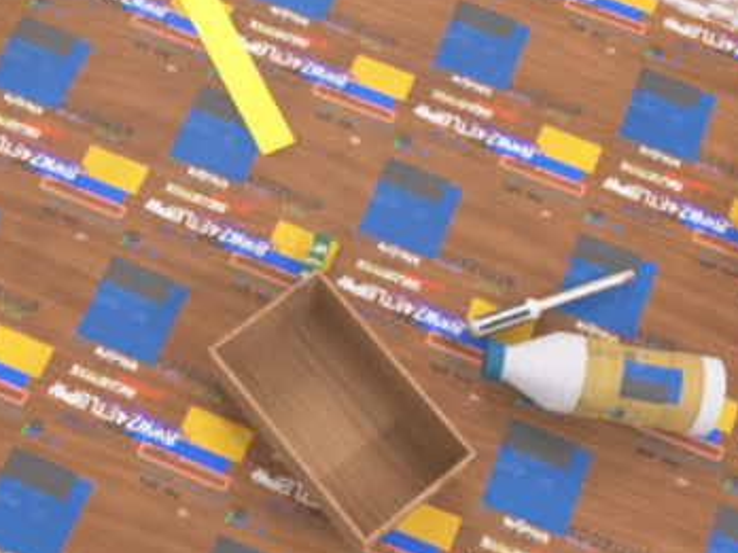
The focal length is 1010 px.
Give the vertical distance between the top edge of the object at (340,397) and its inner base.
7 centimetres
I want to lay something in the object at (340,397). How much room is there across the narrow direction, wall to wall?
10 centimetres
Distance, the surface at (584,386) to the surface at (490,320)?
9 centimetres
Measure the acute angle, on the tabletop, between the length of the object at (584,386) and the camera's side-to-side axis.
9 deg
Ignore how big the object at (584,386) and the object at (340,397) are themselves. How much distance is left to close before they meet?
5 centimetres
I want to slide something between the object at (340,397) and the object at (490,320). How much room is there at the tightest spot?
8 centimetres
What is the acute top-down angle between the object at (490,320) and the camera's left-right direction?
21 deg
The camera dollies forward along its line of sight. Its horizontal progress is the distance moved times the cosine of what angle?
68 deg
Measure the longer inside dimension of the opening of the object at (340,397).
17 centimetres
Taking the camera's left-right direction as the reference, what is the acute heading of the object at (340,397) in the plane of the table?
50 deg
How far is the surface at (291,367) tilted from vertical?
90 deg
